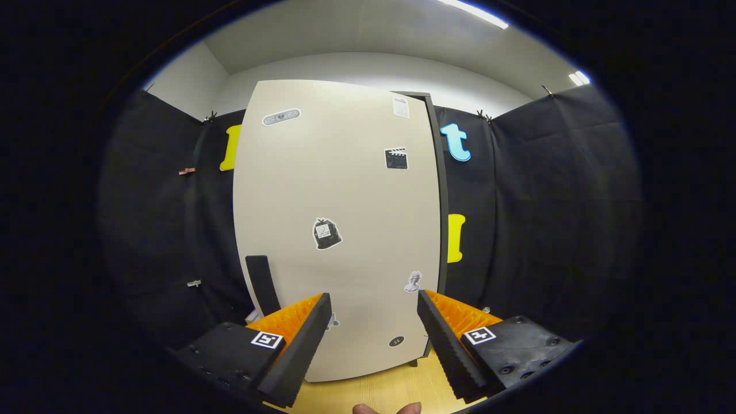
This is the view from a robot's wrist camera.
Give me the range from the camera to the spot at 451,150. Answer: roughly 37.9 inches
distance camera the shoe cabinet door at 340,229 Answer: roughly 11.5 inches
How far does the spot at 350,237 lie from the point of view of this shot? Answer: roughly 11.8 inches
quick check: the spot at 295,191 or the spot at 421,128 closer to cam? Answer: the spot at 295,191
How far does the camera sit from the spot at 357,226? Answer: roughly 12.0 inches
